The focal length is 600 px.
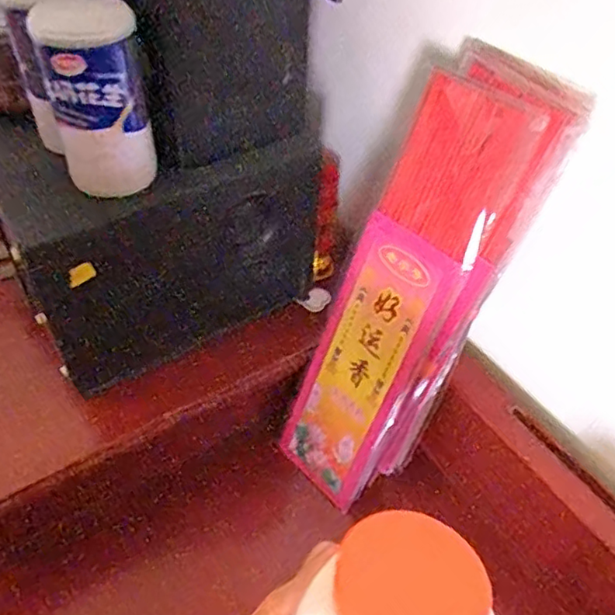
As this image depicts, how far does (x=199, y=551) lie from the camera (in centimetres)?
64.5

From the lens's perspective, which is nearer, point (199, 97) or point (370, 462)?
point (199, 97)

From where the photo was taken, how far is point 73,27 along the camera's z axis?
1.207 ft

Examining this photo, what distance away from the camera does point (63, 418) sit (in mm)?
573

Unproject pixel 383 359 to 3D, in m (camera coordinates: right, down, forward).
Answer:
(0.067, 0.046, 0.523)

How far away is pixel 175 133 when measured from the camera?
17.56 inches

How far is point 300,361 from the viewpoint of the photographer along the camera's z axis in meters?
0.627

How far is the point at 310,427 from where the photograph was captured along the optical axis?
604 mm

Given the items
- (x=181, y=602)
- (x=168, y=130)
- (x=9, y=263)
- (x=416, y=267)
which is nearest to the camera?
(x=168, y=130)

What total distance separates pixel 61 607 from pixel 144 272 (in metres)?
0.360

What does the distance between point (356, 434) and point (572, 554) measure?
0.207 metres

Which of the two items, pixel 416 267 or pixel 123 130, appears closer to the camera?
pixel 123 130

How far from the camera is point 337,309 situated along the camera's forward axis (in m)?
0.553

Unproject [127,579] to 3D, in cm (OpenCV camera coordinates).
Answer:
(-18.9, 28.6, 62.8)

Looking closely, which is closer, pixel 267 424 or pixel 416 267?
pixel 416 267

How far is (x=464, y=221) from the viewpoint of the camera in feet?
1.485

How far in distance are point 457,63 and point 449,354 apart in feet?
0.763

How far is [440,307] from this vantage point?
0.480 m

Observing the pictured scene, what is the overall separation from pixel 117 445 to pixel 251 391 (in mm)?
143

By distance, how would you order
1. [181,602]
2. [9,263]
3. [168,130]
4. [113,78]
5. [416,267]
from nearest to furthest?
[113,78] < [168,130] < [416,267] < [9,263] < [181,602]

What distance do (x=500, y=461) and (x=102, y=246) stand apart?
400 millimetres

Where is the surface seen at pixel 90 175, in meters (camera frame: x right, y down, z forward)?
(-0.157, -0.096, 0.432)

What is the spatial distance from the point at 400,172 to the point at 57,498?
45.1cm
